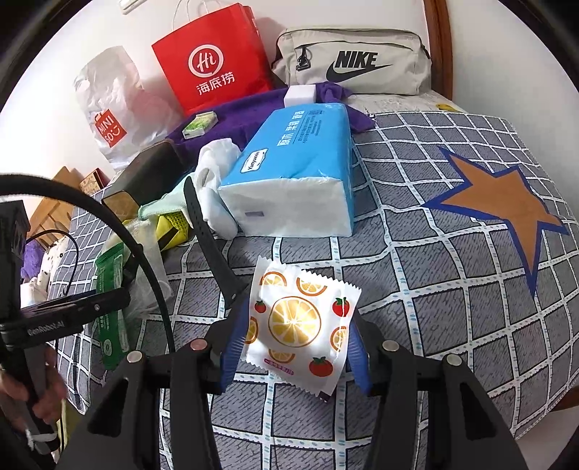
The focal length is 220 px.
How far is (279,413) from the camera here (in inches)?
3.86

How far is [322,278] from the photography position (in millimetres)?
109

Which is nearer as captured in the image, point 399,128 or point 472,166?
point 472,166

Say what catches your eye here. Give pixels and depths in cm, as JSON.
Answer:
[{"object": "bedspread", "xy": [434, 289], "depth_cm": 10.7}, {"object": "blue tissue pack", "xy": [297, 169], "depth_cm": 13.3}, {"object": "purple towel", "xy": [246, 112], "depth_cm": 40.8}]

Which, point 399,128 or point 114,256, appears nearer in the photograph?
point 114,256

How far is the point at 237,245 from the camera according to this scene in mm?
178

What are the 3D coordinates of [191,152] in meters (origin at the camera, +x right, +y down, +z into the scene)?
(-0.156, -0.143, 0.292)

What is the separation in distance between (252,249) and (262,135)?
10.1 cm

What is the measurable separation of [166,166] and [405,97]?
46.1 cm

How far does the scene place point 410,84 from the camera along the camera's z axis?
0.333 m

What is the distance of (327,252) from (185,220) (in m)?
0.143

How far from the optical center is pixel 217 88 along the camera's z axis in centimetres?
39.4

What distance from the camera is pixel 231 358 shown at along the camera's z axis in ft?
0.259

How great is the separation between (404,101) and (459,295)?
15.59 inches

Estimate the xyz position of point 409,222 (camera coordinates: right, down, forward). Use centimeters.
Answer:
(8.7, -1.8, 15.1)

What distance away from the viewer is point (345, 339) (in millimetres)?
97

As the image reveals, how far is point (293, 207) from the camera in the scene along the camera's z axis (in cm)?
14.7

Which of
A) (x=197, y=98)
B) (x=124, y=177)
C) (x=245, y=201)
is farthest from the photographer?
(x=197, y=98)
